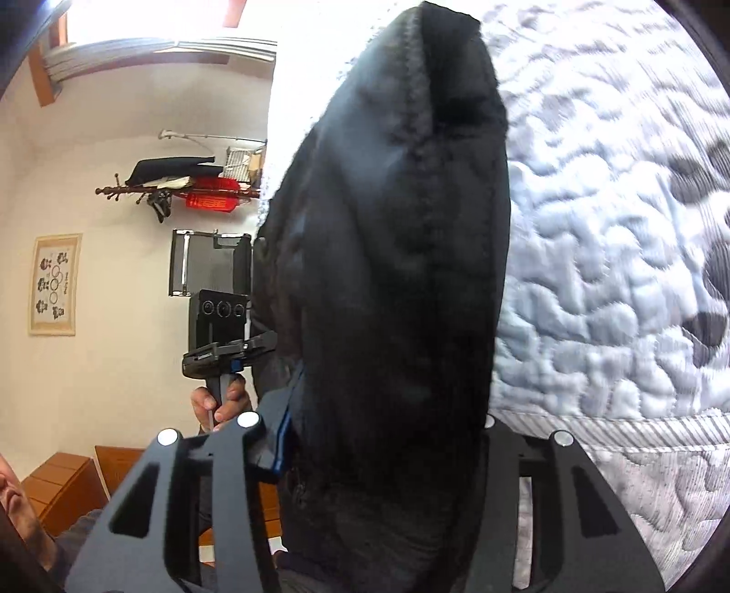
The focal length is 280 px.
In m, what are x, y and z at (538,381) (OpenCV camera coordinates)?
(0.084, 0.040, 0.114)

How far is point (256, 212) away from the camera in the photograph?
2358mm

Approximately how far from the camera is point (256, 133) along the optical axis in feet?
7.479

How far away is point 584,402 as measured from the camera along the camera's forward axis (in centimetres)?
9.4

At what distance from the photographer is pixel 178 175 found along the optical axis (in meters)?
1.606

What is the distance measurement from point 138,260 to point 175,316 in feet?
1.914

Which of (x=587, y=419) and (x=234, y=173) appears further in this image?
(x=234, y=173)

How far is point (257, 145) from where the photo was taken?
7.692 feet

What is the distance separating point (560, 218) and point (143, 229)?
8.433 ft

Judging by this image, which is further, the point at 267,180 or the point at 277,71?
the point at 277,71

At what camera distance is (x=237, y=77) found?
5.118 ft

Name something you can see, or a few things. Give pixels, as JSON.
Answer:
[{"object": "grey leaf-patterned quilt", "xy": [616, 274]}, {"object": "pants", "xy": [402, 256]}]

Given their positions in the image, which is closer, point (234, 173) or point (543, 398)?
point (543, 398)

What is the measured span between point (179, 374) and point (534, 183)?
249.7cm

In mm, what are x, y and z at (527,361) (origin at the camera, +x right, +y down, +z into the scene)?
(80, 31, 120)

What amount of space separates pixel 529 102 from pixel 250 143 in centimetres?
291.1

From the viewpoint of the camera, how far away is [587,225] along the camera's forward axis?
3.53 inches

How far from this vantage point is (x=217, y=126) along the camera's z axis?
6.547 ft
